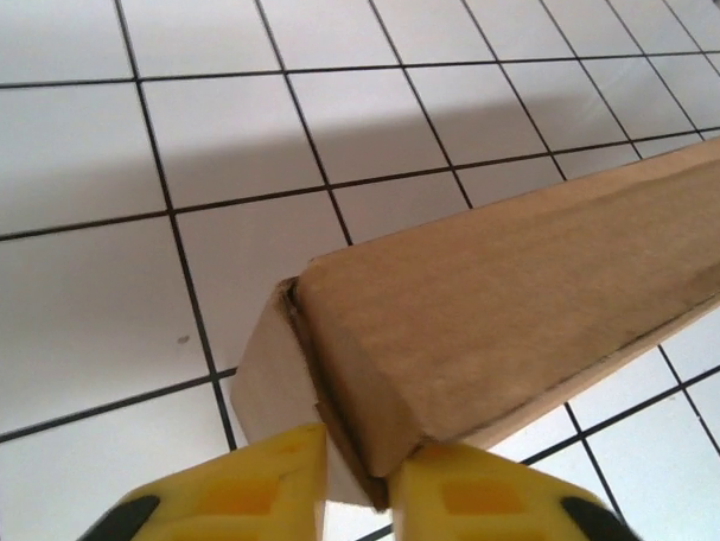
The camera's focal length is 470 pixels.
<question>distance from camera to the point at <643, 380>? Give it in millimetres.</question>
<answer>322</answer>
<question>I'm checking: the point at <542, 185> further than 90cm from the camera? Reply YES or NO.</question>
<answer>NO.</answer>
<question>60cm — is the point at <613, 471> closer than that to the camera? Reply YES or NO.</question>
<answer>YES.</answer>
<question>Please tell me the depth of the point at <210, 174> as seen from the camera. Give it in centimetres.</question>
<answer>28.8</answer>
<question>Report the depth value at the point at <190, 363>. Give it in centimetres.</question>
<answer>24.0</answer>
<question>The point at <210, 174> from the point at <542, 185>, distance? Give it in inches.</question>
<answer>9.9</answer>
